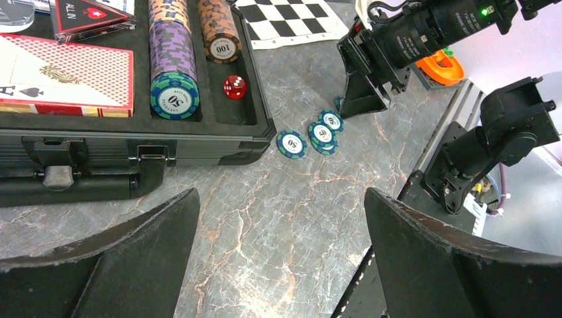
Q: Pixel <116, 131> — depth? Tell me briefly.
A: About 208 mm from the camera.
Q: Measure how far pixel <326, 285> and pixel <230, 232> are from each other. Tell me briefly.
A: I'd say 110 mm.
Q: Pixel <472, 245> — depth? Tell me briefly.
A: Pixel <472, 245> sits about 77 mm away.
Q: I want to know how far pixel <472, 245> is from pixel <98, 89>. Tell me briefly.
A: Roughly 244 mm in a straight line.
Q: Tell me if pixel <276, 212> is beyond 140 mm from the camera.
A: Yes.
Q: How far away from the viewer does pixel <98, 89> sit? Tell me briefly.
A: 211 mm.
